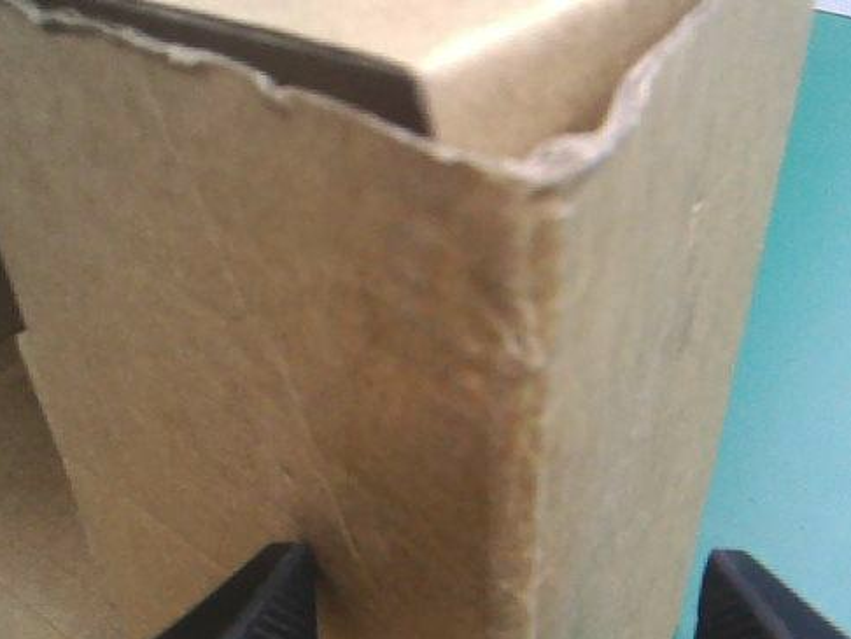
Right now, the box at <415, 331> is 5 cm from the gripper tips.
